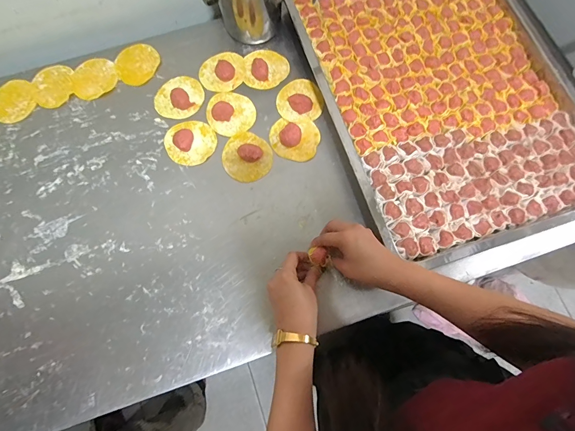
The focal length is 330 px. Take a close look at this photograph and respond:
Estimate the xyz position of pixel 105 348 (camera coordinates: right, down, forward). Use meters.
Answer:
(-0.256, 0.187, 0.468)

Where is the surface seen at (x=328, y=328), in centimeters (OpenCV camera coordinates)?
(6.0, 16.4, 48.2)

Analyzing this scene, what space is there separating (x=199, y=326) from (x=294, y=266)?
167 millimetres

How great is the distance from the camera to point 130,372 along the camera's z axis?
459mm

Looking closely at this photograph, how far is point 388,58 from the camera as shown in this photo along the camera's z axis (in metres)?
0.571

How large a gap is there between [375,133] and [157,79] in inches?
15.50

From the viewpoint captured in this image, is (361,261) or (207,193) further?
(207,193)

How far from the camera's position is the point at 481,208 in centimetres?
49.5

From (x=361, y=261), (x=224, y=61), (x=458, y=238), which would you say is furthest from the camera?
(x=224, y=61)

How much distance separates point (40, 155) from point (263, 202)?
381 mm

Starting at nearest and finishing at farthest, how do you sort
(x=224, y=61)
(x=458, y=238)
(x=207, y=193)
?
(x=458, y=238), (x=207, y=193), (x=224, y=61)

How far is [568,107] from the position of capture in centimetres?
53.2

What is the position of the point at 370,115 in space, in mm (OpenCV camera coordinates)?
(134, -161, 540)

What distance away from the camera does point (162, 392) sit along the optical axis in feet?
1.483

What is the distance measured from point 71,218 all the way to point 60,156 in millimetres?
113

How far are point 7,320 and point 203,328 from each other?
0.916 ft

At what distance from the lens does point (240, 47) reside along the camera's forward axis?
0.619 metres

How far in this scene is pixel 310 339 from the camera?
400 millimetres

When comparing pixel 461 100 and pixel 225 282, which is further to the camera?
pixel 461 100

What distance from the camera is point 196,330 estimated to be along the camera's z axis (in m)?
0.479

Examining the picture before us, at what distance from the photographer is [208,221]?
52.2 centimetres

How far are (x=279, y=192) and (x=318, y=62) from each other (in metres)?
0.236

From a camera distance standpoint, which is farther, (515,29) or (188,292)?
(515,29)
